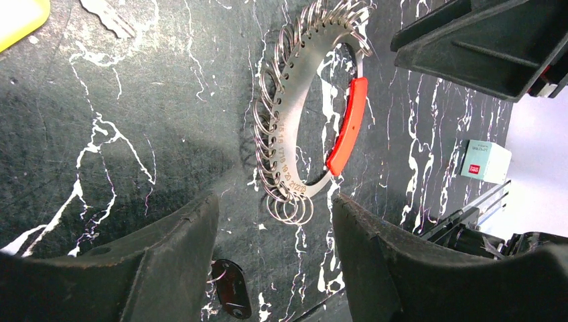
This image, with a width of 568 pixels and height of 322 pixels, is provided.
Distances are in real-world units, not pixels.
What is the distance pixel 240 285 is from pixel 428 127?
27.9 cm

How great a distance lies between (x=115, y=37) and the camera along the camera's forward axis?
0.124 m

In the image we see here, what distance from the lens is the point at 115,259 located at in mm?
62

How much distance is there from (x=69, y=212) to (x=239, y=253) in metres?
0.100

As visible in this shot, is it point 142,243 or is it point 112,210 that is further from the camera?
point 112,210

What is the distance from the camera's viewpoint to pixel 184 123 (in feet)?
0.494

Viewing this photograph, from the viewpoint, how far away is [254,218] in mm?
193

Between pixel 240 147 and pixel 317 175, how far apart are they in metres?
0.076

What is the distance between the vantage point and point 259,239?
0.655ft

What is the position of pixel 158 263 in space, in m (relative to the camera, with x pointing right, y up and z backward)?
(-0.031, -0.026, -0.075)

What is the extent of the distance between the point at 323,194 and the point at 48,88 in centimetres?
18.5

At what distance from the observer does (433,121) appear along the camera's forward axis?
13.38 inches

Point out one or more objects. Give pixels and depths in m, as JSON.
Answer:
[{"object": "teal box", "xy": [485, 162], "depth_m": 0.412}]

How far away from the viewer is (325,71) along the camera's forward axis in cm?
20.9

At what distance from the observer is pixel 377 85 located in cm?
25.3

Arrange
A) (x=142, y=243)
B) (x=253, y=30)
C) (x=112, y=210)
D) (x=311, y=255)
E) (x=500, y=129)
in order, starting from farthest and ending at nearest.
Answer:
1. (x=500, y=129)
2. (x=311, y=255)
3. (x=253, y=30)
4. (x=112, y=210)
5. (x=142, y=243)

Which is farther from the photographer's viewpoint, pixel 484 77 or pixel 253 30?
pixel 484 77

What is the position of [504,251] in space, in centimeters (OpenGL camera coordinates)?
(31.7, -12.4, -40.2)
